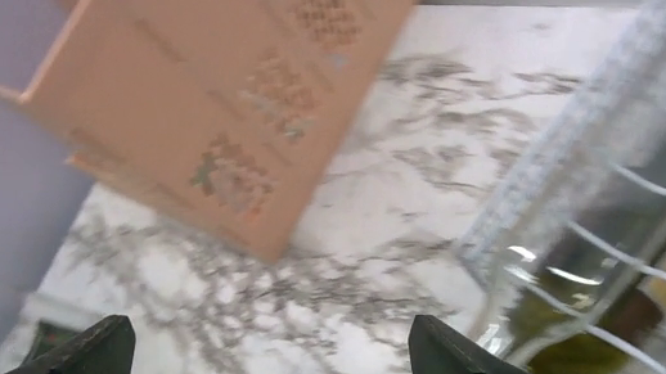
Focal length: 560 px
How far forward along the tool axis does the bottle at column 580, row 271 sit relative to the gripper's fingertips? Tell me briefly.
About 10.7 cm, forward only.
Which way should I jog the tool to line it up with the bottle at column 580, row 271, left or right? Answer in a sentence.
I'm going with right.
